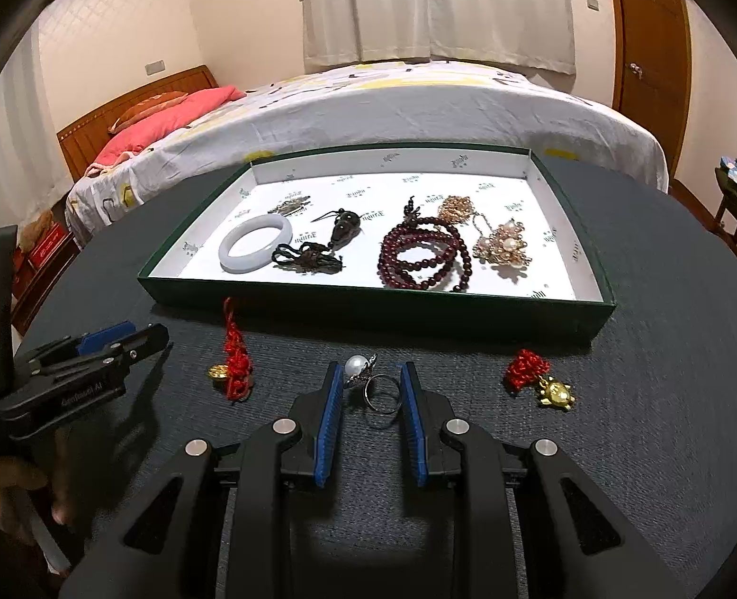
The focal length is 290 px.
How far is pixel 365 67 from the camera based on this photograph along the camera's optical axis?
3.960 feet

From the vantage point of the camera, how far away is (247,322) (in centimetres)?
18.0

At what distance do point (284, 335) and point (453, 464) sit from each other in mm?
128

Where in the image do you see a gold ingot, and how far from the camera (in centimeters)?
(235, 363), 14.8 centimeters

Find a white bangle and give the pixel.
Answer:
(255, 243)

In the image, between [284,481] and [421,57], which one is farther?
[421,57]

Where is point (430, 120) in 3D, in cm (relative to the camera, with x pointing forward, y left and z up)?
(40.8, -10.1, 29.4)

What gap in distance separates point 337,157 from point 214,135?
1.417 feet

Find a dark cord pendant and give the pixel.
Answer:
[312, 260]

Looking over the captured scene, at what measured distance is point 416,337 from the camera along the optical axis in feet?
0.51

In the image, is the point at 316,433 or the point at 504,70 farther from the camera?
the point at 504,70

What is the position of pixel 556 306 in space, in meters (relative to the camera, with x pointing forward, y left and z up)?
(0.117, -0.088, -0.003)

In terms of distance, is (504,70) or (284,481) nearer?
(284,481)

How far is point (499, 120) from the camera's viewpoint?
376mm

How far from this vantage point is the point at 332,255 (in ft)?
0.69

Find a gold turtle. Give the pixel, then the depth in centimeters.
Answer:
(543, 382), 12.0 centimeters

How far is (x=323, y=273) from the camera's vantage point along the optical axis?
19.9cm

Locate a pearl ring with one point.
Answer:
[372,385]

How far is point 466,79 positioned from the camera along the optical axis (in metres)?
0.44

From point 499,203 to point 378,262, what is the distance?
0.422ft

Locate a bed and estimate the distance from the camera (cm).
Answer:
(372, 107), 42.0 cm

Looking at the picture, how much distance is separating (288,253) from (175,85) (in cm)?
213.8

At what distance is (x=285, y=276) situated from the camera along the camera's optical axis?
0.20 meters
